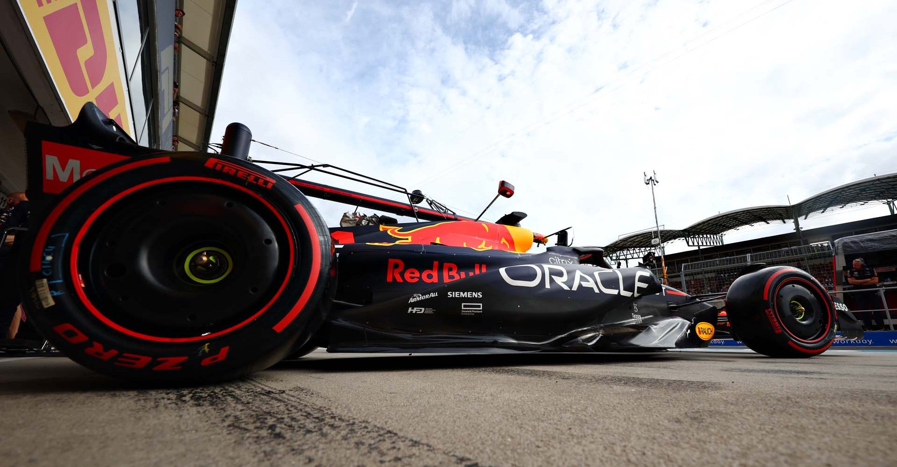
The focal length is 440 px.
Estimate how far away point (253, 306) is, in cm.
102.1
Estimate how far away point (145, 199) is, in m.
1.04
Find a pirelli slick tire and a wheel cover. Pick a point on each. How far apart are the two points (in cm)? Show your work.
Pirelli slick tire: at (179, 269), depth ≈ 103.0 cm
Wheel cover: at (171, 266), depth ≈ 102.4 cm
Gap across the image ≈ 1.5 cm
Depth gap = 103.0 - 102.4 = 0.6 cm
Straight-line distance = √(gap across the image² + depth gap²) = √(1.5² + 0.6²) = 1.6 cm
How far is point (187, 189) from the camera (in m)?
1.07
